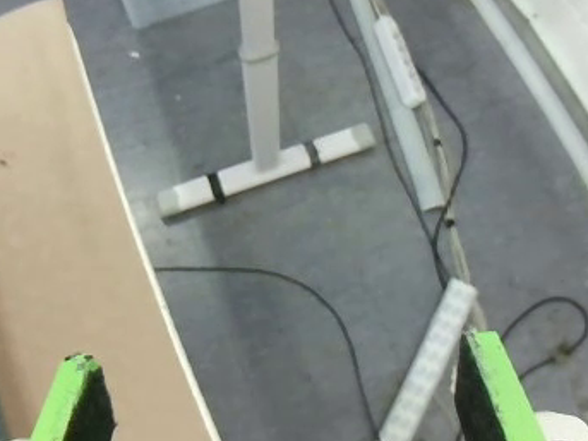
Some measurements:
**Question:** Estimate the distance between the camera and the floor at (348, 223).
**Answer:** 4.4 ft.

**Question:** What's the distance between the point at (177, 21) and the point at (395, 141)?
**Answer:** 2.1 ft.

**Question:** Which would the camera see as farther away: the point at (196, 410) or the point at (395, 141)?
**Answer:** The point at (395, 141).

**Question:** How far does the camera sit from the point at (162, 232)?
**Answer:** 4.4 ft.

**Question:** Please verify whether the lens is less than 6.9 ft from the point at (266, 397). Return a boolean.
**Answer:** True

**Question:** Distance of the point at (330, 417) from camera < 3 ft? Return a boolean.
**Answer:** False

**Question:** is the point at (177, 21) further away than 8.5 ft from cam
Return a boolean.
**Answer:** False

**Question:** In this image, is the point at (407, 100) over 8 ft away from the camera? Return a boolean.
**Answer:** False

